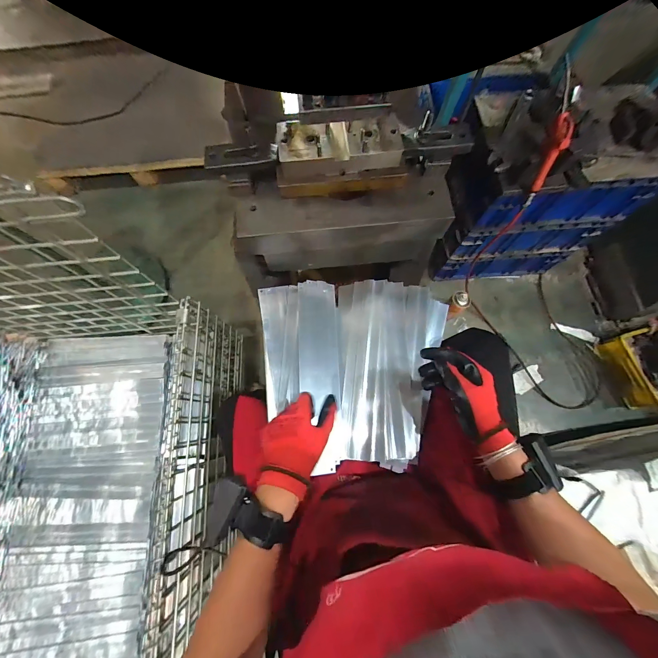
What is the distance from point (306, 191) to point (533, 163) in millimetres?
541

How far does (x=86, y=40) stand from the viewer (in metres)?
1.439

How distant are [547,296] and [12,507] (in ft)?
6.148

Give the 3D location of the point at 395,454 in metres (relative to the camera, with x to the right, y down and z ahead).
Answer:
(0.112, 0.211, 0.502)

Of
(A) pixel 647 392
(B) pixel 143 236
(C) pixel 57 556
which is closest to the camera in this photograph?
(C) pixel 57 556

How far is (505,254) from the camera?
109.0 cm

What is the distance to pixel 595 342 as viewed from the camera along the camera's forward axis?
1189 mm

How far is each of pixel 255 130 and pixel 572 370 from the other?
1.326 m

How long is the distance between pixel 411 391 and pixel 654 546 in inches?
27.82

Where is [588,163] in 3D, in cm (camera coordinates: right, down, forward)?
(66.1, -42.0, 76.0)

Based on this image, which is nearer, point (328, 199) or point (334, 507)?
point (334, 507)

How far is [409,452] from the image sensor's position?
0.506m

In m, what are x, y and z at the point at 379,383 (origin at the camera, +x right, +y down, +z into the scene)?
(0.091, 0.099, 0.539)

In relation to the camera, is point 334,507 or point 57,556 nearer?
point 334,507

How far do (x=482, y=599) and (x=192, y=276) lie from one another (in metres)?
1.395

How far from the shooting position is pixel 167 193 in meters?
1.359

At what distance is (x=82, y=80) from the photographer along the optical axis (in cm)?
151.5

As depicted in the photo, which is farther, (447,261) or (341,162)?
(447,261)

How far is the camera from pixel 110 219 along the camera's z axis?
1347mm

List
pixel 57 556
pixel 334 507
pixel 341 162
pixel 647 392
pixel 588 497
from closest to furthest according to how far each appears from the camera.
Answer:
pixel 334 507
pixel 341 162
pixel 588 497
pixel 57 556
pixel 647 392

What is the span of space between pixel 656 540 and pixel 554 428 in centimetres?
43.2

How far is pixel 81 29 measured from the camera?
1406mm

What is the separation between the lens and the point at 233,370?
3.042 ft
